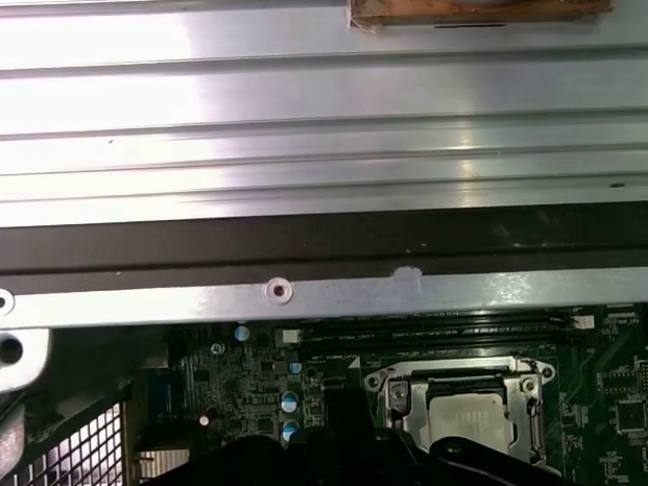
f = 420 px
> Taking depth into account, what's the distance between the spot at (182, 452) and the spot at (596, 342)?
[A] 0.22 m [B] 0.45 m [C] 0.11 m [D] 0.92 m
[A] 0.22 m
> what is distance of the spot at (225, 266) to the camera
[A] 0.07 m [B] 0.12 m [C] 0.19 m
[A] 0.07 m
> Tell me which of the spot at (596, 342) and the spot at (642, 166) sits nearer to the lens.
[A] the spot at (596, 342) [B] the spot at (642, 166)
[A] the spot at (596, 342)
> Using depth, how far is the spot at (612, 396) from the spot at (642, 166)?
[A] 0.23 m [B] 0.38 m [C] 0.14 m
[C] 0.14 m
> What's the distance to the spot at (489, 379) from the camera position?
[A] 0.22 m [B] 0.09 m [C] 0.14 m [D] 0.06 m
[A] 0.22 m
